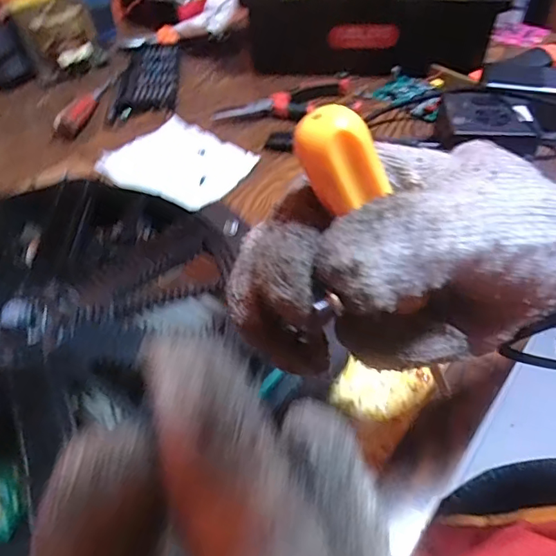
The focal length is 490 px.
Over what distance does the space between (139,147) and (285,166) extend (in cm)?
14.9

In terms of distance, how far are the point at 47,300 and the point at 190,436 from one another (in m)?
0.200

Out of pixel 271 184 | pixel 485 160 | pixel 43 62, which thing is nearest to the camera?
pixel 485 160

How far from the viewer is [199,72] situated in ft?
1.923

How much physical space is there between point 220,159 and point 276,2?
9.39 inches

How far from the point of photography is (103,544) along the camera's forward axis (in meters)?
0.084

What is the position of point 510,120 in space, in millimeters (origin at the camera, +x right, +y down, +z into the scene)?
(201, -136, 421)

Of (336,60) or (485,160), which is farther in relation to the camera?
(336,60)

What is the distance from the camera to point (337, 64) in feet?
2.095

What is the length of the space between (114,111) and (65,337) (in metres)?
0.354

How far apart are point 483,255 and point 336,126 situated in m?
0.058

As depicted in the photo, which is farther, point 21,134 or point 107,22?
point 107,22

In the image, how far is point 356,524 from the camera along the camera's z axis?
113 millimetres

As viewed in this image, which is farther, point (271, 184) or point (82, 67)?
point (82, 67)

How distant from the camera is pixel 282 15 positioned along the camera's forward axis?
23.27 inches

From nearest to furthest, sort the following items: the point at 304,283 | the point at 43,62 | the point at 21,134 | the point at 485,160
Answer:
the point at 304,283
the point at 485,160
the point at 21,134
the point at 43,62

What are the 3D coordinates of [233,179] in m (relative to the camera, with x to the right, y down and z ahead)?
(-0.042, -0.092, 0.455)

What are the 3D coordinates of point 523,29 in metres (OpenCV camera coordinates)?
(0.323, -0.327, 0.641)

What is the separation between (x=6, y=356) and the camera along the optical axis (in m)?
0.239

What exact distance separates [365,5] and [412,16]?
5.3 centimetres

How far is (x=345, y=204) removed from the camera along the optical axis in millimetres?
139

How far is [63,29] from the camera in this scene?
55.0 cm

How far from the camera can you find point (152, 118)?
515 mm
